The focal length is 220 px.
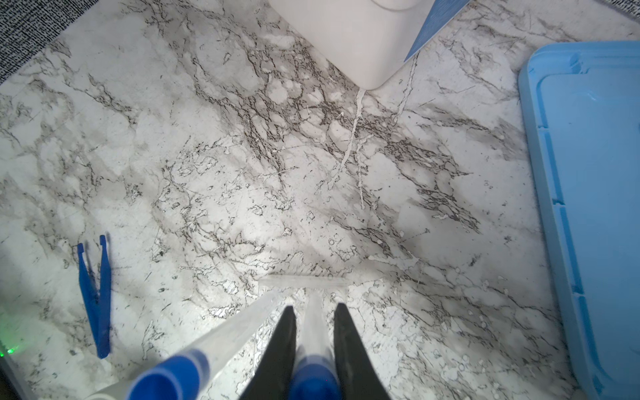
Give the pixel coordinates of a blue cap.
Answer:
[315,382]

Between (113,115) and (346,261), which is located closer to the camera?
(346,261)

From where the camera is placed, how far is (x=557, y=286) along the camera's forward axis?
204 mm

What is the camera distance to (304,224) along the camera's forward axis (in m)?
0.230

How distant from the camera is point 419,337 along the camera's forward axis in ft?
0.666

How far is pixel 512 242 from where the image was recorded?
217mm

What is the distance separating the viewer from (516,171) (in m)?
0.231

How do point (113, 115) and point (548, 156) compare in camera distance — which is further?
point (113, 115)

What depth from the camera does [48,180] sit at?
25.5cm

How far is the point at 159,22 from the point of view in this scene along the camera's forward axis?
0.298 m

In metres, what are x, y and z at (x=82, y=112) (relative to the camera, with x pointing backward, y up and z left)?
(-0.273, 0.092, 0.280)

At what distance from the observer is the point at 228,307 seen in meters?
0.217

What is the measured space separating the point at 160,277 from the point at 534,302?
0.357m

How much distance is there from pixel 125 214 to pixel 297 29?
0.280 metres

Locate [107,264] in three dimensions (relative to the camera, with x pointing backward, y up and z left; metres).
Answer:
(-0.227, -0.069, 0.207)

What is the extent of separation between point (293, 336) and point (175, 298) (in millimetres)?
195

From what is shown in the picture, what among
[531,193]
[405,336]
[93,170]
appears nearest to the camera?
[405,336]

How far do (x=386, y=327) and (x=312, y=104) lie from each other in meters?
0.229
